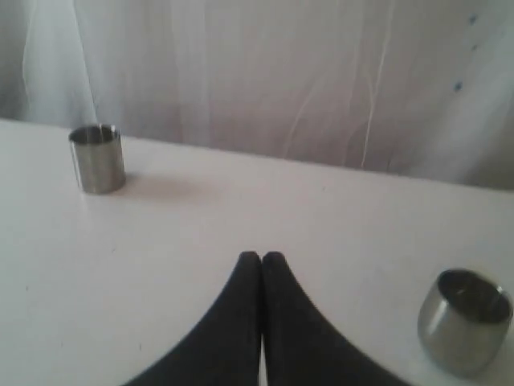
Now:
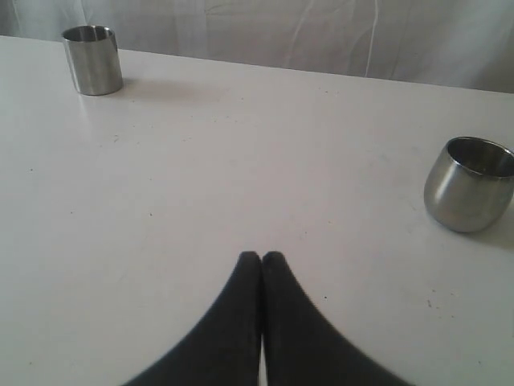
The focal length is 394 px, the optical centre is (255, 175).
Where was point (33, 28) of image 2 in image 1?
[44, 111]
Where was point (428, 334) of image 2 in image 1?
out of view
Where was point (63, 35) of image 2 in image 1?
[70, 137]
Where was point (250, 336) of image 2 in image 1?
on the gripper
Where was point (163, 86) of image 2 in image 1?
[164, 181]
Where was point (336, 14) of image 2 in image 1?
[333, 109]
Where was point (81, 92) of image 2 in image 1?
[84, 190]
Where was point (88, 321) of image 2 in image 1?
out of view
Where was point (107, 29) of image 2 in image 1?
[113, 129]
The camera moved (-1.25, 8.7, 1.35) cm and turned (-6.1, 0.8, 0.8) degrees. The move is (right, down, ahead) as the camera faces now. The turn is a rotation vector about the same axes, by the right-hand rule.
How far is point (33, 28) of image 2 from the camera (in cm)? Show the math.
In image 1: (44, 111)
Lens distortion: small
Corrected for the turn = (44, 111) rotated by (6.1, -0.8, -0.8) degrees = (31, 69)
Shift in y = 69 - 28 = 41 px
Pixels from centre = 69 - 175 = -106 px
Depth = (focal length * move down - pixels from centre * move ahead) / shift = (394 * 8.7 - (-106) * 1.35) / 41 = (3427.8 - (-143.1)) / 41 = 3570.9 / 41 = 87.1 cm
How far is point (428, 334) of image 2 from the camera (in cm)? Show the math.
In image 1: out of view, so can't triangulate
Depth by eye: about 30.0 cm
